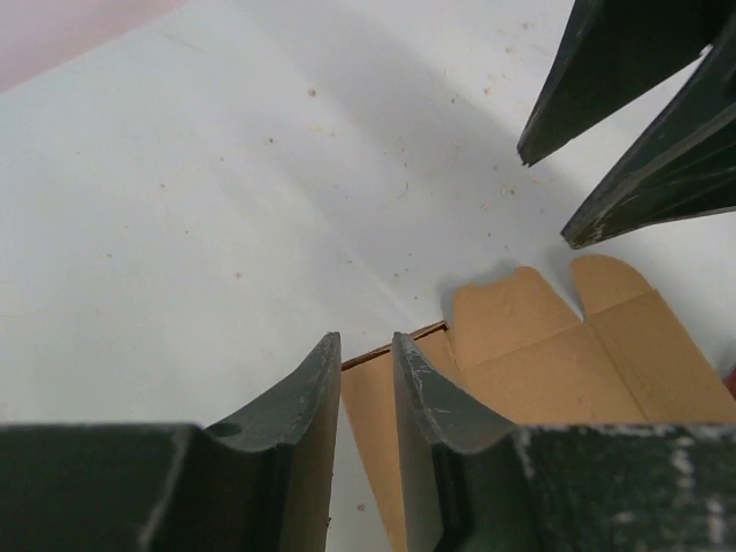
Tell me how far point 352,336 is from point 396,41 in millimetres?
274

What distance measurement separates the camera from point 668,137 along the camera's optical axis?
0.132m

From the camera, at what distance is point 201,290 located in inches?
11.83

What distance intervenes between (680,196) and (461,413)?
13.0cm

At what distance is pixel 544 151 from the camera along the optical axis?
0.200 metres

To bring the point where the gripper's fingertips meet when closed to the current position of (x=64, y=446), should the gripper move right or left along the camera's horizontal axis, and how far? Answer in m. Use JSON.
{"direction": "left", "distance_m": 0.021}

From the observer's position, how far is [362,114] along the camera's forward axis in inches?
14.26

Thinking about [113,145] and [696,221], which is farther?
[113,145]

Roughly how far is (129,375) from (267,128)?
0.210 metres

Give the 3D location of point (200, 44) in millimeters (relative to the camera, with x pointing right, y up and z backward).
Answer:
(-156, 214, -406)

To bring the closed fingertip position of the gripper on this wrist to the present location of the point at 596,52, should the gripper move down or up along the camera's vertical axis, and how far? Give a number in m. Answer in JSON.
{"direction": "up", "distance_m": 0.102}

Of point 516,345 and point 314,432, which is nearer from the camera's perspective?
point 314,432

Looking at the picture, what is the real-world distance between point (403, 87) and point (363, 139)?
0.064 m

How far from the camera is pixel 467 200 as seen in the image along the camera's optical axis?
0.324 meters

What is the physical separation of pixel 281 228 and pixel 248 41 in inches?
8.03

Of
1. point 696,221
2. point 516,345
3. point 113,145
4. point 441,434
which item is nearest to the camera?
point 441,434

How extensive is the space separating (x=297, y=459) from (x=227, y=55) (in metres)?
0.417

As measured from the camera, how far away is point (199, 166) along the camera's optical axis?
346mm

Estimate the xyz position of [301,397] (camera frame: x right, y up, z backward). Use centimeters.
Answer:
(-1.4, -2.4, -9.2)

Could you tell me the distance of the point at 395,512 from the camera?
0.789ft

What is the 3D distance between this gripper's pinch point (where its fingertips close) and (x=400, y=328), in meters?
0.138

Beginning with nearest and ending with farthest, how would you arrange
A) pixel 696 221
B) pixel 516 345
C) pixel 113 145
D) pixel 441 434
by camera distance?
1. pixel 441 434
2. pixel 516 345
3. pixel 696 221
4. pixel 113 145

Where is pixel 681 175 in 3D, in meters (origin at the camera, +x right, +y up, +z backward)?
(0.102, 0.034, -0.146)

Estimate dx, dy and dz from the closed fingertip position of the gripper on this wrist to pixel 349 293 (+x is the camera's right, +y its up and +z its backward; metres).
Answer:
(-0.013, 0.008, -0.147)

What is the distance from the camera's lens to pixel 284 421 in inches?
3.10

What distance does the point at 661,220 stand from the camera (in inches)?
6.47

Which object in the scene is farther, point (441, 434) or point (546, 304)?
point (546, 304)
